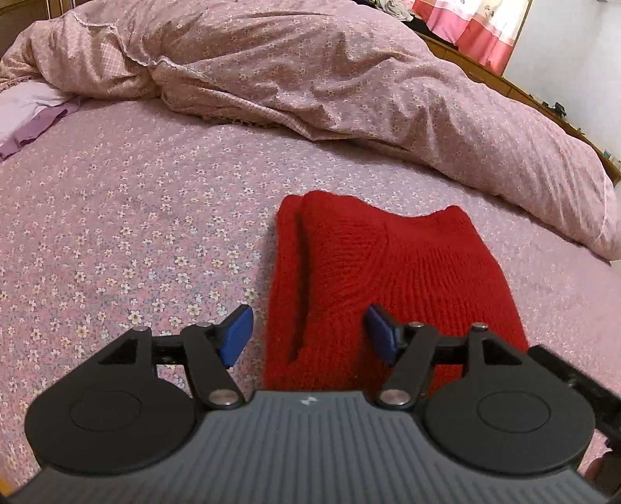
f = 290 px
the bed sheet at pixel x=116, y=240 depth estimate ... 24cm.
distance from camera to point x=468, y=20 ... 158cm.
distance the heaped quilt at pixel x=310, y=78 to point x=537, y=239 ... 54cm.
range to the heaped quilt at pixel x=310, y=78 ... 44cm.
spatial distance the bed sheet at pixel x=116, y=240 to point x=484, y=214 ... 56cm.
